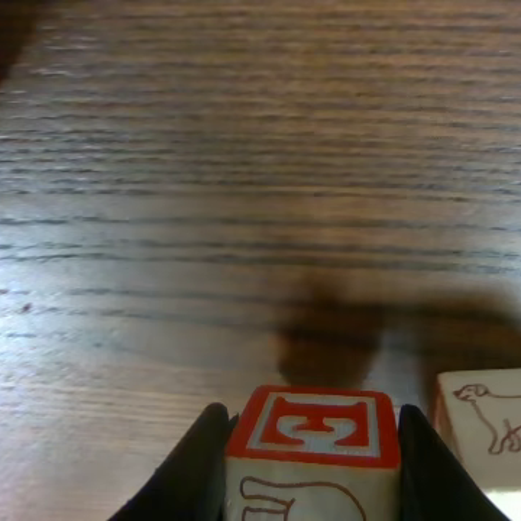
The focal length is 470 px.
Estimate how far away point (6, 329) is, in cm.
10.6
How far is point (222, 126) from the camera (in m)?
0.08
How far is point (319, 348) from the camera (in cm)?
10.4
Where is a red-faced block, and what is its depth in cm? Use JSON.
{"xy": [311, 447], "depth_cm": 7.8}
